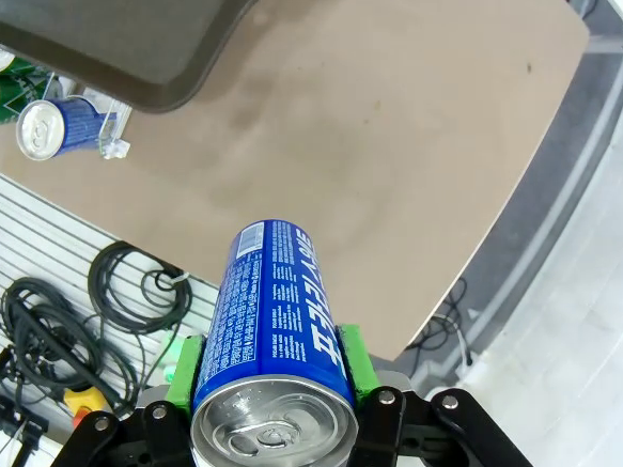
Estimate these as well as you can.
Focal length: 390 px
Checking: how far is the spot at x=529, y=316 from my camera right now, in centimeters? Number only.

150.5

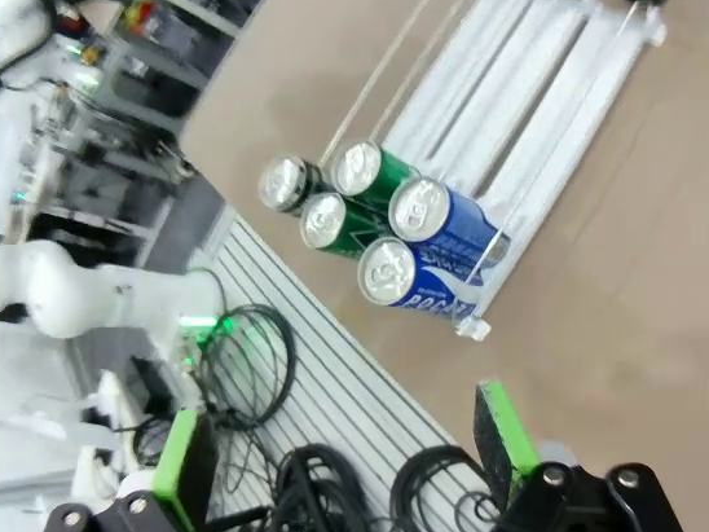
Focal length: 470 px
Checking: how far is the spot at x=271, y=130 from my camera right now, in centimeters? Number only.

71.1

